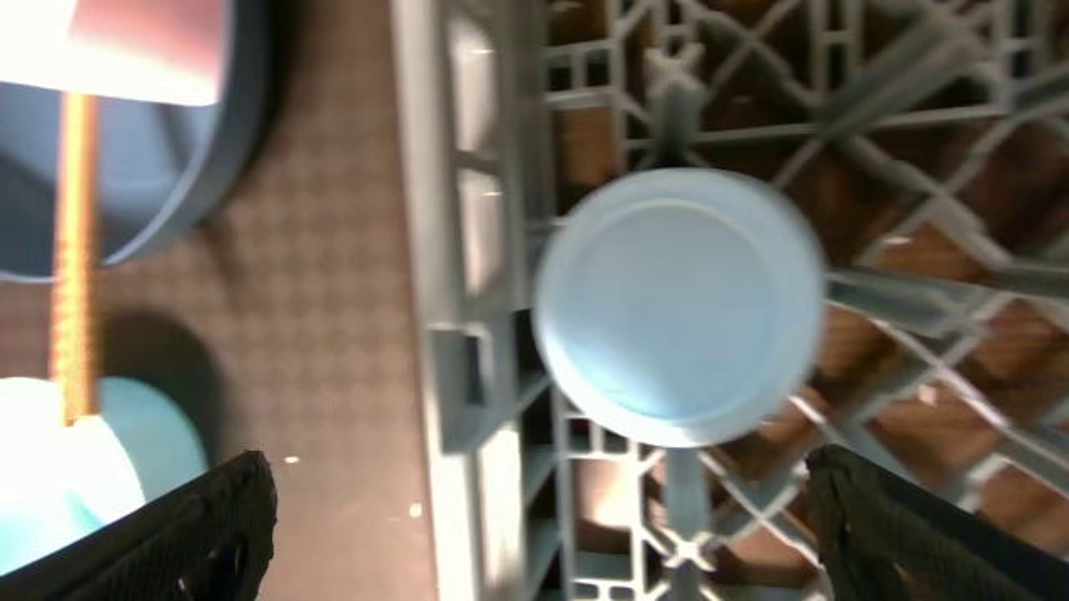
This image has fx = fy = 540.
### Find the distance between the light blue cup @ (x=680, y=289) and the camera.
about 0.105 m

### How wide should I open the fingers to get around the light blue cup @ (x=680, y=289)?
about 0.055 m

